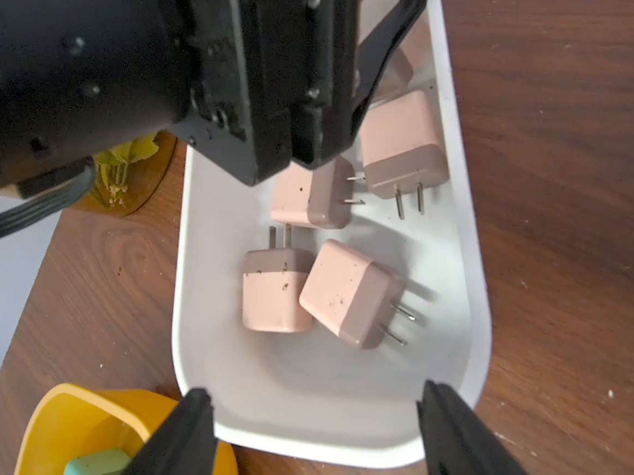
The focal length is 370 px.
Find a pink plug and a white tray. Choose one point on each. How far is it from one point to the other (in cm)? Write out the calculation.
Pink plug: at (352, 291), depth ≈ 19.7 cm
White tray: at (312, 399), depth ≈ 20.7 cm
Offset in the image plane ≈ 6.2 cm
Depth offset = 20.7 − 19.7 = 1.0 cm
Straight-line distance = √(offset in the image plane² + depth offset²) = √(6.2² + 1.0²) = 6.3 cm
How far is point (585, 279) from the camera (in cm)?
16.8
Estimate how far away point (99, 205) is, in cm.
37.5
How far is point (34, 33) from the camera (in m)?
0.07
